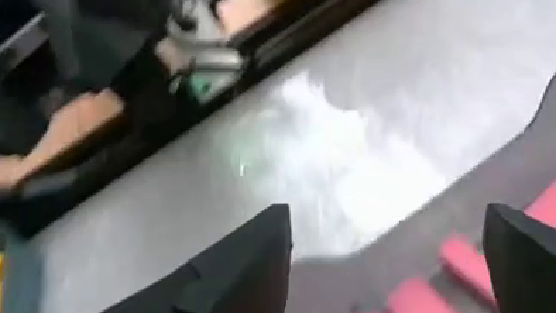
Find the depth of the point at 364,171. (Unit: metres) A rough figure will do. Estimated at 0.33 metres.
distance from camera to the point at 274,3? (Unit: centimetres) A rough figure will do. Its depth is about 53 centimetres.
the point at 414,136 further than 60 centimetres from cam no
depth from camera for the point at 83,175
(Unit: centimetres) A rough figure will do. I'd say 46 centimetres.
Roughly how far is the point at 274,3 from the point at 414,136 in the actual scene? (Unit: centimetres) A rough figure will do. Close to 28 centimetres.
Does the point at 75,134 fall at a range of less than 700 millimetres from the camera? yes
